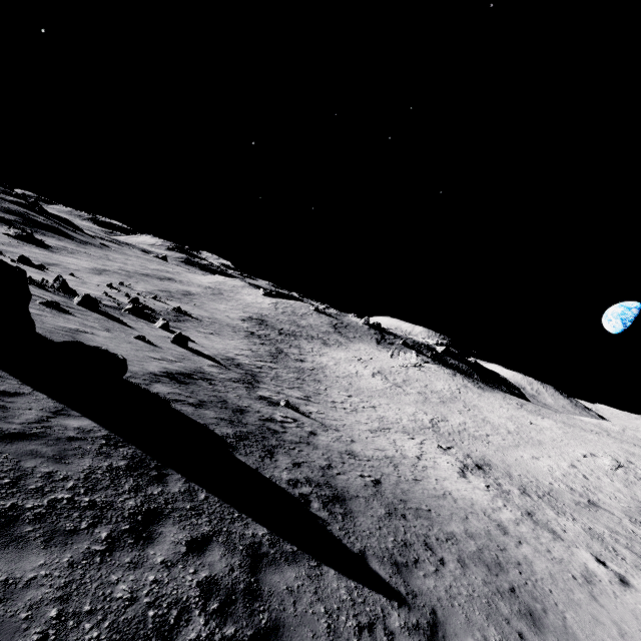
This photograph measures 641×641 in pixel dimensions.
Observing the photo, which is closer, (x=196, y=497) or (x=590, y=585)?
(x=196, y=497)

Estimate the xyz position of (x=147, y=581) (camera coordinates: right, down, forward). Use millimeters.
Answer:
(-2554, 3857, 4738)

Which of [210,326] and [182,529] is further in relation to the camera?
[210,326]

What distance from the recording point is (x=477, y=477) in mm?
20734

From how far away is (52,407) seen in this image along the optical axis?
25.7ft

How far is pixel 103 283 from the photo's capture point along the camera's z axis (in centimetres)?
5347

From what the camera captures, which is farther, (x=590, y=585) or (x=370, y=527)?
(x=590, y=585)

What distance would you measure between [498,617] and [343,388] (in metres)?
32.1

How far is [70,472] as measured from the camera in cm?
605

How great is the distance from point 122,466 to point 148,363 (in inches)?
407

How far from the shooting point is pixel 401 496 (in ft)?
42.2

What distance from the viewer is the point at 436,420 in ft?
116

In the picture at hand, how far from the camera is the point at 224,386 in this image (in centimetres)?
1864

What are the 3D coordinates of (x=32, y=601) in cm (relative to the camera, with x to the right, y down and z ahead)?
(-344, 335, 383)

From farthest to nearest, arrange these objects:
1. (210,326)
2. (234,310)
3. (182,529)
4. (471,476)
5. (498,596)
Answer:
1. (234,310)
2. (210,326)
3. (471,476)
4. (498,596)
5. (182,529)

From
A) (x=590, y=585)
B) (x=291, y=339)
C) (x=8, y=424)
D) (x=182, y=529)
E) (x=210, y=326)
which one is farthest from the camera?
(x=291, y=339)

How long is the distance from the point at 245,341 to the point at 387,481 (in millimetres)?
37456

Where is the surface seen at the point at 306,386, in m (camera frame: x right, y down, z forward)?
(-1.46, 7.06, 34.50)

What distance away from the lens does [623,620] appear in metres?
9.86

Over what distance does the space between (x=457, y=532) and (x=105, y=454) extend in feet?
38.7

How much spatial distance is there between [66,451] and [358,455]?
12669 mm

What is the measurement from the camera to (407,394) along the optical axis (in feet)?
148

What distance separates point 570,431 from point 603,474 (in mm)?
12729
